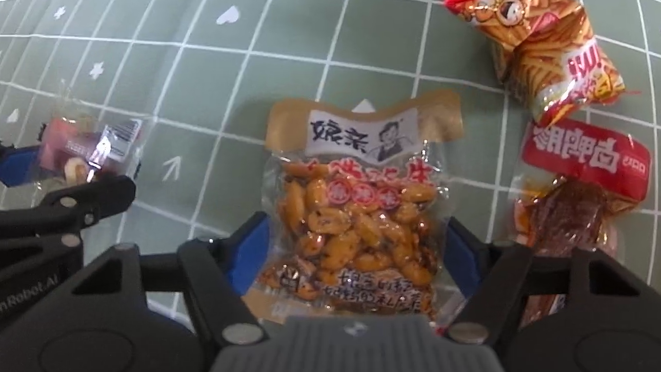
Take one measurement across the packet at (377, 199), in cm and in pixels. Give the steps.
Actual size ≈ 7.2 cm
Edge pixels: (263, 193), (450, 204)
Apparent size = √((450 - 263)² + (204 - 193)²) = 187 px
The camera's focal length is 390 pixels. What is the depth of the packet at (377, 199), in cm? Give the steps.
Depth = focal length × actual size / apparent size = 390 × 7.2 / 187 = 15.0 cm
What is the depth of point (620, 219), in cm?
15.5
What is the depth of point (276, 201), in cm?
14.1
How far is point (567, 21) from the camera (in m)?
0.14
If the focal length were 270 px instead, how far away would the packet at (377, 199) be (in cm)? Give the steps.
Depth = focal length × actual size / apparent size = 270 × 7.2 / 187 = 10.4 cm
